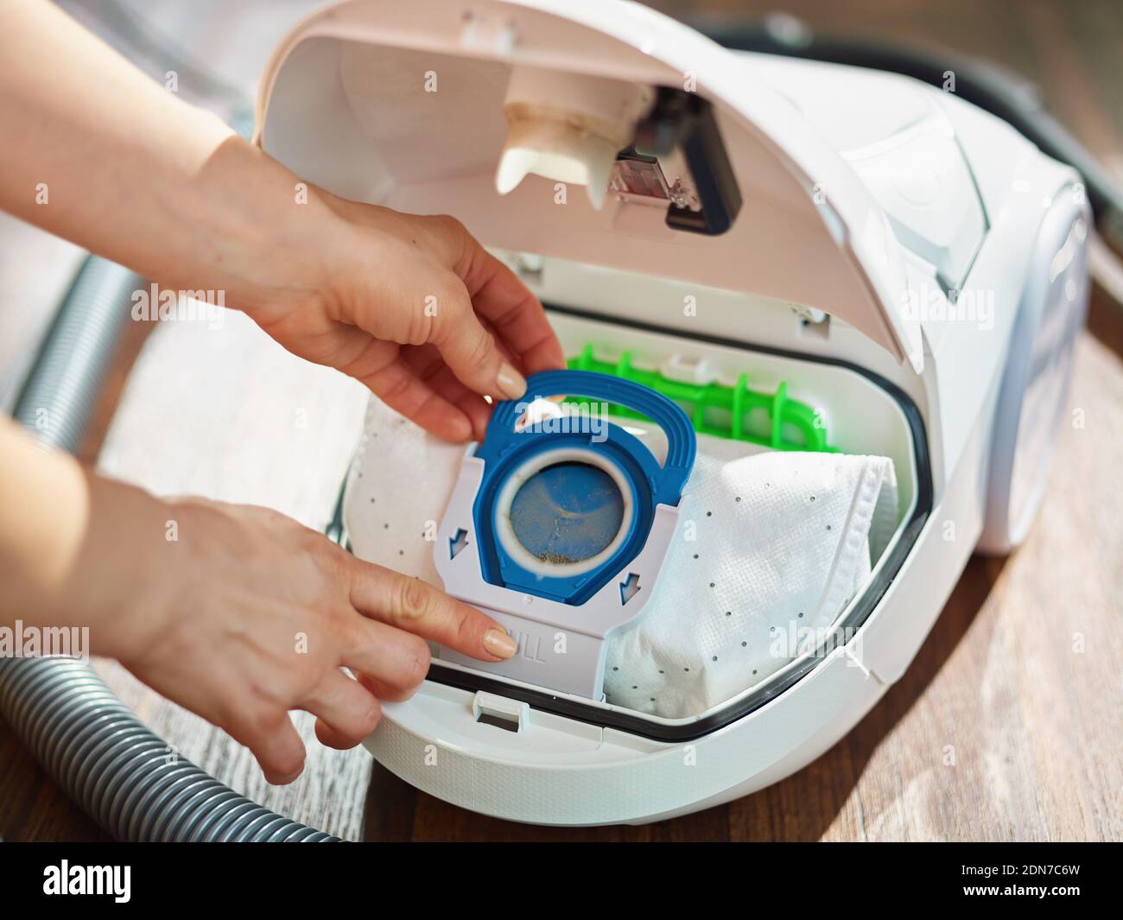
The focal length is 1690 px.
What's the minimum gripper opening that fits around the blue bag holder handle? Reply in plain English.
Just about 92 millimetres.
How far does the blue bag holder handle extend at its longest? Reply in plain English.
I'd say 133 millimetres.
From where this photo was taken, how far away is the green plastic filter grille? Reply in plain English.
791 millimetres, roughly.
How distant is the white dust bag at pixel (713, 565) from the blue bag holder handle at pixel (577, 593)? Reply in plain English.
Looks like 57 millimetres.
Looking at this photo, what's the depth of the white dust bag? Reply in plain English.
It's roughly 694 millimetres from the lens.
